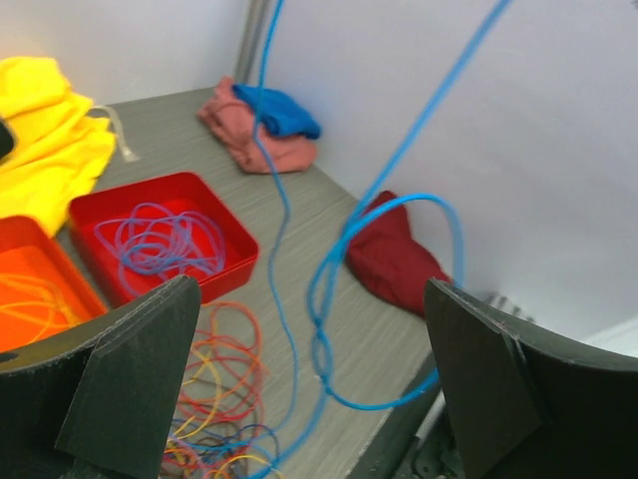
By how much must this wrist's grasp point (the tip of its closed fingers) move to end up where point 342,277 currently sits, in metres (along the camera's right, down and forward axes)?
(0.040, 0.040, 0.484)

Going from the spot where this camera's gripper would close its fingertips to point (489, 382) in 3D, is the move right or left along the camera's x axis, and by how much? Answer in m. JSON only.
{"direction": "right", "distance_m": 0.045}

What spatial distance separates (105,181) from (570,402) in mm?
649

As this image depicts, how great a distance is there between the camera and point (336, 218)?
0.731m

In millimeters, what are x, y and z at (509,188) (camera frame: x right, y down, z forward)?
(315, -89, 646)

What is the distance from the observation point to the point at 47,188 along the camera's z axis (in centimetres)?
51.0

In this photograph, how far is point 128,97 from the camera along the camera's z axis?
730mm

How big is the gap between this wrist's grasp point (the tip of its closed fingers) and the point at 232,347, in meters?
0.369

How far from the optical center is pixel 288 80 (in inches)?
32.83

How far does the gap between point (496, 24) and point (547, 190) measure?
0.262 m

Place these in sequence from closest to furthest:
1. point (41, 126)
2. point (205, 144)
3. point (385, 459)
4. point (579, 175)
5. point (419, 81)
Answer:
1. point (385, 459)
2. point (41, 126)
3. point (579, 175)
4. point (419, 81)
5. point (205, 144)

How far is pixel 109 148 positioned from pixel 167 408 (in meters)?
0.606

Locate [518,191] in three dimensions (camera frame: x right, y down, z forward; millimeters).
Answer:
(327, -83, 640)

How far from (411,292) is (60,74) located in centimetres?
61.1

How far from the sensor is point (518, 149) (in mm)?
616

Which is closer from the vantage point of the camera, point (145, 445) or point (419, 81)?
point (145, 445)

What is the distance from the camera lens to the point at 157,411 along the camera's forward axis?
11.1 cm

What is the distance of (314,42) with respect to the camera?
0.761 m

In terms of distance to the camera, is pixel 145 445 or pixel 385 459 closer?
pixel 145 445

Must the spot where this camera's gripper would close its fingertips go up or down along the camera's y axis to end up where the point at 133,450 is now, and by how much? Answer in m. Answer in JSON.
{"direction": "down", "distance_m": 0.034}

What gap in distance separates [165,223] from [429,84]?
1.587 feet

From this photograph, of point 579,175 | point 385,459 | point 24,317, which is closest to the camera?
point 24,317

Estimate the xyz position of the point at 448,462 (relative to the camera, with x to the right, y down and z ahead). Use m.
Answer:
(0.155, 0.267, 0.469)

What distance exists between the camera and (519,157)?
2.032 feet

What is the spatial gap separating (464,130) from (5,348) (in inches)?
27.01

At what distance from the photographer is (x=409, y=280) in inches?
24.82

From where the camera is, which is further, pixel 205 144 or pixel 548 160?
pixel 205 144
